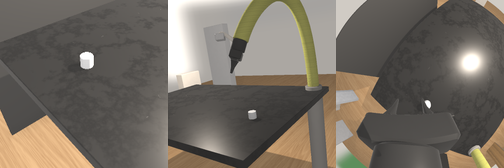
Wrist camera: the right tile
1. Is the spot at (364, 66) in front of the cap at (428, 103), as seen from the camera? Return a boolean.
False
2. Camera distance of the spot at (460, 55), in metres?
From the viewpoint of this photo, the spot at (460, 55) is 0.303 m away.
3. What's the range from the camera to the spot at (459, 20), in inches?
In camera coordinates, the spot at (459, 20) has a depth of 11.8 in.
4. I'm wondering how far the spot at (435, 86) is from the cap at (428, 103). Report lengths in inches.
A straight line from the cap at (428, 103) to the spot at (435, 86) would be 3.1 in long.
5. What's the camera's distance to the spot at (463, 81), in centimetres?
In camera coordinates, the spot at (463, 81) has a depth of 30.1 cm.
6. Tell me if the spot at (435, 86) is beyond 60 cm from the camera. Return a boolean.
False
